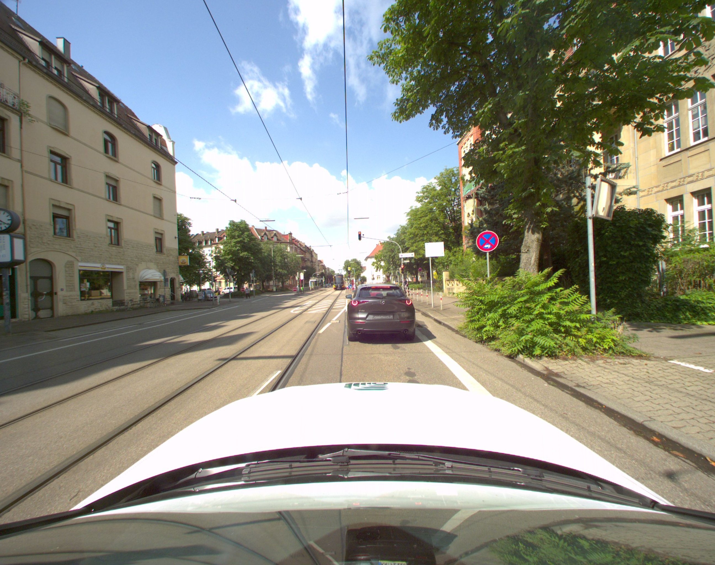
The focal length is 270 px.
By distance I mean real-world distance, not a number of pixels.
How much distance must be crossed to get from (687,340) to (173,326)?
16.6 metres

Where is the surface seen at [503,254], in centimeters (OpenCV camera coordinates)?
(691, -126, 1312)

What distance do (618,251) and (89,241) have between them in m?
29.0

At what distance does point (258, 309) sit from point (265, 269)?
1632 inches

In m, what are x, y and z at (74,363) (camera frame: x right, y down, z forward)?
(-6.51, 1.85, 6.05)

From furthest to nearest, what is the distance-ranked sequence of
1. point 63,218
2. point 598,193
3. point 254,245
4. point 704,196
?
point 254,245, point 63,218, point 704,196, point 598,193

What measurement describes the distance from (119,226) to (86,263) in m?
4.44

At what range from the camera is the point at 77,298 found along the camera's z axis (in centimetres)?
1797

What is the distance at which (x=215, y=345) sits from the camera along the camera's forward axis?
280 inches

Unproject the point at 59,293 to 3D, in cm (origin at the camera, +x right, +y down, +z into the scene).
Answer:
(-1910, 75, 1687)

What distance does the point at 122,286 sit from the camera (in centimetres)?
2176

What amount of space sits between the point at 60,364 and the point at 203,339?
292 cm

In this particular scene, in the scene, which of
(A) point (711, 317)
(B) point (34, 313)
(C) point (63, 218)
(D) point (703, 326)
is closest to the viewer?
(D) point (703, 326)

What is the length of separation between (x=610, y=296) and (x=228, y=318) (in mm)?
15771

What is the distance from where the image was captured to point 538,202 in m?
6.08

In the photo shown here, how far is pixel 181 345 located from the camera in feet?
24.1

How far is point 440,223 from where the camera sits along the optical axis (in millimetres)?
33574

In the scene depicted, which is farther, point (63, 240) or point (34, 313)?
point (63, 240)

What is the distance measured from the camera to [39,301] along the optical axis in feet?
52.2

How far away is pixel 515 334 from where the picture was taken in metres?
5.71

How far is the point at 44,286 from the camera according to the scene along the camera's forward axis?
16651 millimetres

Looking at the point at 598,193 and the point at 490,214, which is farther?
the point at 490,214

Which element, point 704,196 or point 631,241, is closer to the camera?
point 631,241
